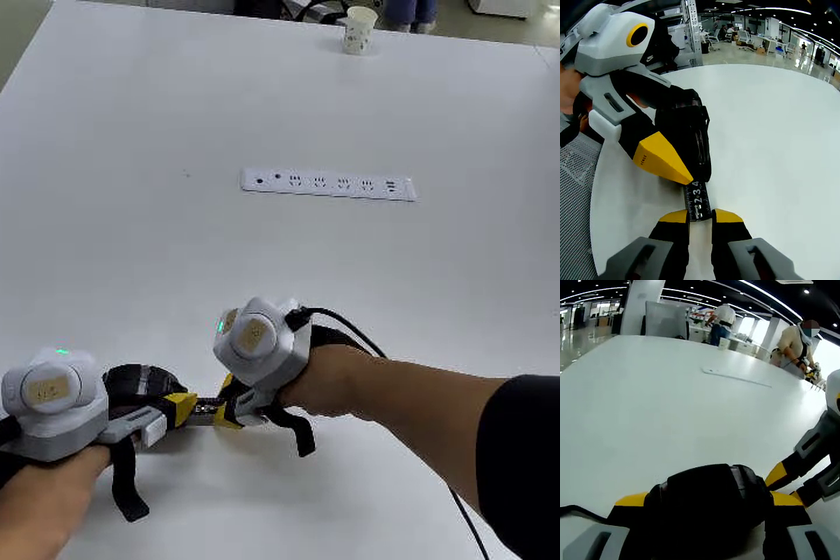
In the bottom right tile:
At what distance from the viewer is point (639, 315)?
8.866 feet

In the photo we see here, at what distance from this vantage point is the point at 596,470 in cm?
13.5

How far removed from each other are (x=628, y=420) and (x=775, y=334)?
6.035m

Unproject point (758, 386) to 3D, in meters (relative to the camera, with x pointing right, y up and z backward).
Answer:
(0.215, 0.129, -0.513)

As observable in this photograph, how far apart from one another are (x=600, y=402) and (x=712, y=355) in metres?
0.602

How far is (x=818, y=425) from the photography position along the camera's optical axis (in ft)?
0.412

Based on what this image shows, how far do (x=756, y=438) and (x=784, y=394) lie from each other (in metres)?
0.403

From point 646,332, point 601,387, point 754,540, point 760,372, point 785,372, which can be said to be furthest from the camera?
point 785,372

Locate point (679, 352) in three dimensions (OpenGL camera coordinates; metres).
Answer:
(-0.096, 0.302, -0.606)

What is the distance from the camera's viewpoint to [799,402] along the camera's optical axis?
532mm

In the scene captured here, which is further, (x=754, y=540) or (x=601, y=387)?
(x=601, y=387)

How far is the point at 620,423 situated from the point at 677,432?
0.300ft

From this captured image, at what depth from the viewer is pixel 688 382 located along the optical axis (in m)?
0.371

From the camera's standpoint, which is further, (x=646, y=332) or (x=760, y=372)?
(x=646, y=332)

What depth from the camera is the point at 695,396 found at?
0.321 meters

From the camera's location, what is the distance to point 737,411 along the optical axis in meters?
0.318

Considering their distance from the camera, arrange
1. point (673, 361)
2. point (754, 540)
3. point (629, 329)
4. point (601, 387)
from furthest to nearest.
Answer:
point (629, 329) > point (673, 361) > point (601, 387) > point (754, 540)

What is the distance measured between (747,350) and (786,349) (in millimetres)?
2266

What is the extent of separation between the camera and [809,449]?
12.3 cm

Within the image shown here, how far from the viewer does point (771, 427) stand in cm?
30.4

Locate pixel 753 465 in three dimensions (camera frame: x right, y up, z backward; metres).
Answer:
(0.079, -0.068, -0.204)

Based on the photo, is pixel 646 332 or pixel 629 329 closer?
pixel 646 332

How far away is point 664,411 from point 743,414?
16.8 cm
